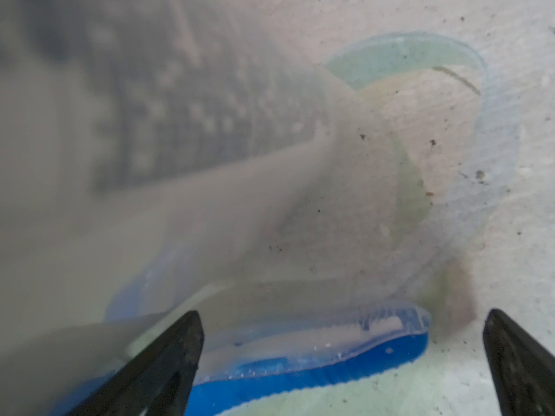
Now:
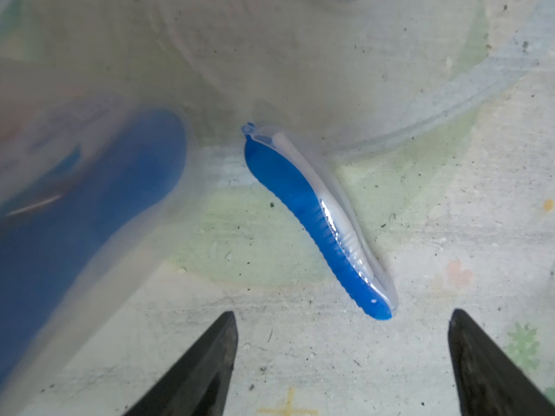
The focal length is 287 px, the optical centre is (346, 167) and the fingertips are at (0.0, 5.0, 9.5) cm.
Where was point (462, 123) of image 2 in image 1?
[429, 295]
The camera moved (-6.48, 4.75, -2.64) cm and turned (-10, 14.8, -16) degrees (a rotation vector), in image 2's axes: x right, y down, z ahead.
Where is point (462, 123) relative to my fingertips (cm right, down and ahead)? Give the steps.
In image 1: (429, 295)
Lens distortion: small
Corrected for the turn = (429, 295) rotated by (10, -14.8, 16) degrees = (323, 243)
Parallax in x = 323 - 462 = -139 px
Pixels from centre = 323 - 346 = -23 px
Depth = (focal length * move right - pixels from centre * move ahead) / parallax = (287 * (-6.48) - (-23) * (-2.64)) / (-139) = (-1859.76 - 60.72) / (-139) = -1920.48 / (-139) = 13.8 cm
Right of the camera = (x - centre x) * depth / focal length = (462 - 346) * 13.8 / 287 = 5.6 cm
Down from the camera = (y - centre y) * depth / focal length = (123 - 167) * 13.8 / 287 = -2.1 cm
Offset = (right, down, depth) - fingertips = (5.6, -2.1, 13.8) - (0.0, 5.0, 9.5) = (5.6, -7.1, 4.3) cm
Between the fingers? no
